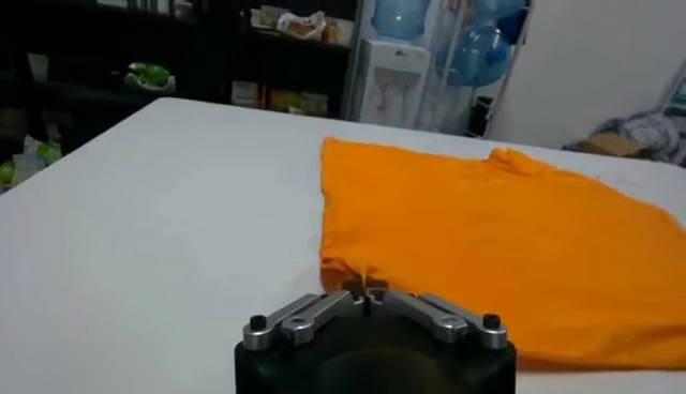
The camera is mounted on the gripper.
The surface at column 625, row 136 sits 87in from the camera.
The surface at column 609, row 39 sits 82in from the camera.
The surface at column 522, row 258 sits 15in from the camera.
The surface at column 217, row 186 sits 17in from the camera.
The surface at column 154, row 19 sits 61in from the camera.
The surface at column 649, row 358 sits 11in from the camera.
